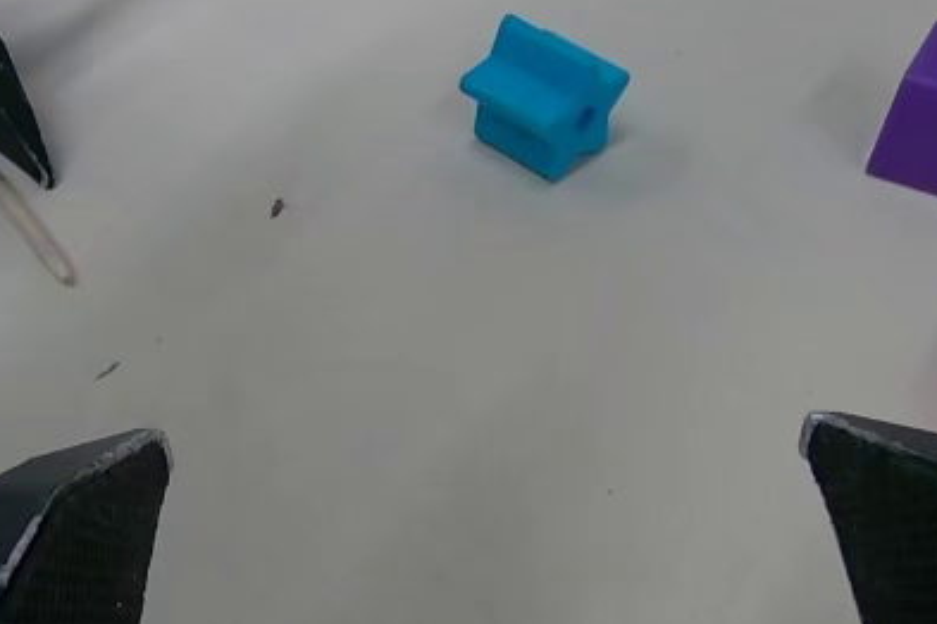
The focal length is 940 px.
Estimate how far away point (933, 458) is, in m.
0.080
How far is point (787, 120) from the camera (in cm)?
25.4
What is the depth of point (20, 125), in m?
0.252
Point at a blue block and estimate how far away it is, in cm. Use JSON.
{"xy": [544, 91], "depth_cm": 23.4}
